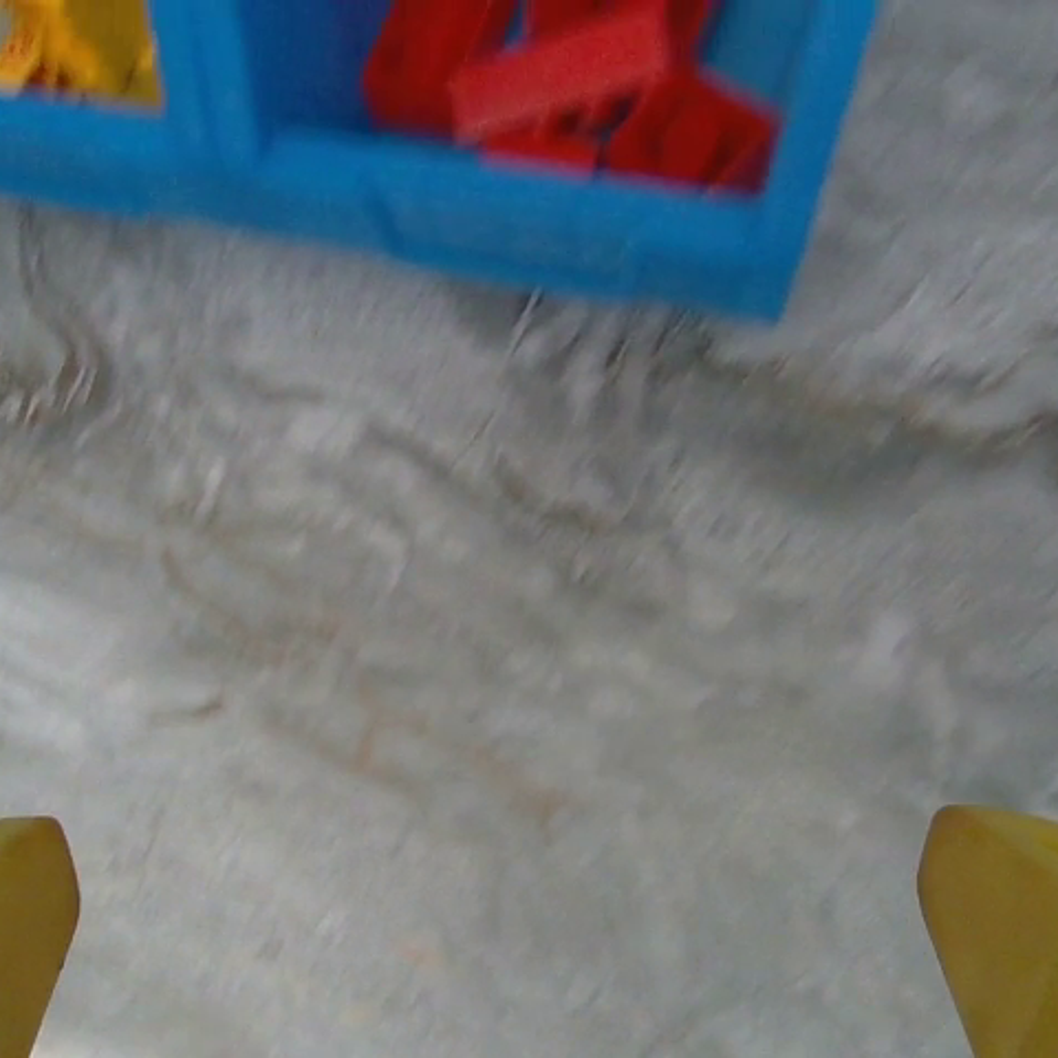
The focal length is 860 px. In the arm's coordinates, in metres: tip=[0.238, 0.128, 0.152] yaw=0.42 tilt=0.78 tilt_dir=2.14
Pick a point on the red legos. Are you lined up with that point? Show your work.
Red legos: at (554, 89)
Where the gripper would land, going straight down: (575, 835)
Error right in the picture ≈ 0.006 m, after correcting for the viewing angle (in raw pixels, the point is left of the landing spot)
Error up in the picture ≈ 0.201 m
Picture right, in the arm's axes = (cos(yaw), sin(yaw)) = (cos(0.42), sin(0.42)) = (0.913, 0.408)
Picture up, in the arm's axes = (-sin(yaw), cos(yaw)) = (-0.408, 0.913)
Move = error right × picture right + error up × picture up = 0.006 × (0.913, 0.408) + 0.201 × (-0.408, 0.913) = (-0.077, 0.186) m
Target = tip + move = (0.238, 0.128) + (-0.077, 0.186) = (0.161, 0.314) m
Distance to move = √((-0.077)² + 0.186²) = 0.201 m
Lined up (within 0.02 m)? 0.201 ≥ 0.02, so no
